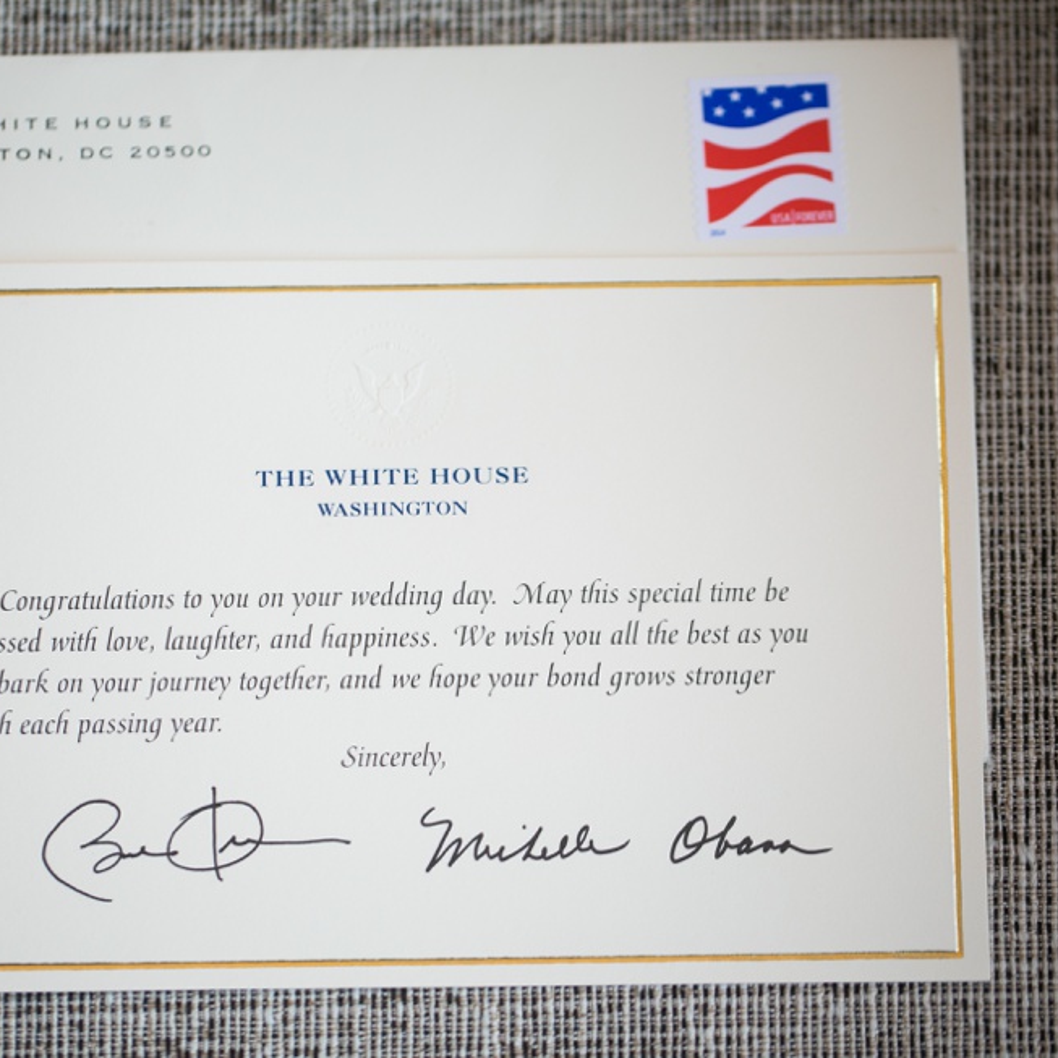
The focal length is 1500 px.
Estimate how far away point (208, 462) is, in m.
0.230
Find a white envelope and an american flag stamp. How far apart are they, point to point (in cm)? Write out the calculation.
White envelope: at (358, 170), depth ≈ 23.3 cm
American flag stamp: at (767, 157), depth ≈ 23.3 cm
Gap in the image plane ≈ 6.3 cm
Depth gap = 23.3 - 23.3 = 0.0 cm
Straight-line distance = √(gap in the image plane² + depth gap²) = √(6.3² + 0.0²) = 6.3 cm
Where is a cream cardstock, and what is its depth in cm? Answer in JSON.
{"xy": [394, 626], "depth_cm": 23.0}
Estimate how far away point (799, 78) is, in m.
0.235
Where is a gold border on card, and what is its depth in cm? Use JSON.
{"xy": [404, 964], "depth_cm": 22.9}
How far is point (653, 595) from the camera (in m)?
0.230
